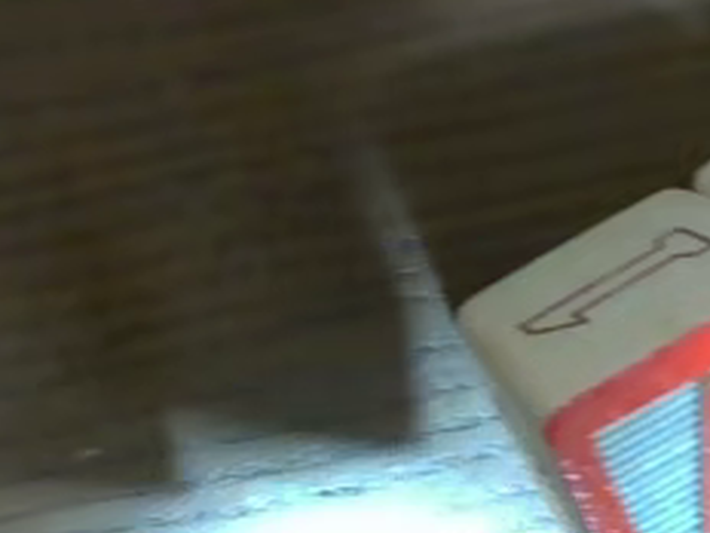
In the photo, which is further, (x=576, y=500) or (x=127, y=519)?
(x=127, y=519)

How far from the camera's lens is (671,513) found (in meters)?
0.083

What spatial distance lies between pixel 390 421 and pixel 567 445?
0.107 feet

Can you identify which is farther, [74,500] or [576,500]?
[74,500]

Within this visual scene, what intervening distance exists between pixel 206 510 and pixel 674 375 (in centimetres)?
5.4

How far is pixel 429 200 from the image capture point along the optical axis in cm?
10.5

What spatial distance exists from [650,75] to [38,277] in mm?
67

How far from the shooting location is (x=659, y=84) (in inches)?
4.19

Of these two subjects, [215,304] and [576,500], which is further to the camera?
[215,304]

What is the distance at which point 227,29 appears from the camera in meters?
0.098

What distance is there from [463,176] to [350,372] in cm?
2.4

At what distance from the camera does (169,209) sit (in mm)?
101

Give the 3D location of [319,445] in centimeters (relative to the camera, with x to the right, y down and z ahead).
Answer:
(-0.4, 2.0, 11.0)

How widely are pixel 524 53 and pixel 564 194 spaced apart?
0.016 metres

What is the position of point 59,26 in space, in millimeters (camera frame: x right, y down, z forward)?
(-29, -23, 95)

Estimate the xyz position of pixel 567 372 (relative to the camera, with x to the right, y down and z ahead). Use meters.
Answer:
(0.018, 0.009, 0.084)

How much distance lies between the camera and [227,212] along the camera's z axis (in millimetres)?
102

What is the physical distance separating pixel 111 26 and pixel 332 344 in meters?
0.040

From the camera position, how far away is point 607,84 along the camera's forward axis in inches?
4.15

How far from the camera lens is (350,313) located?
0.107 meters

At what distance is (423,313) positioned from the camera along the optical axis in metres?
0.108
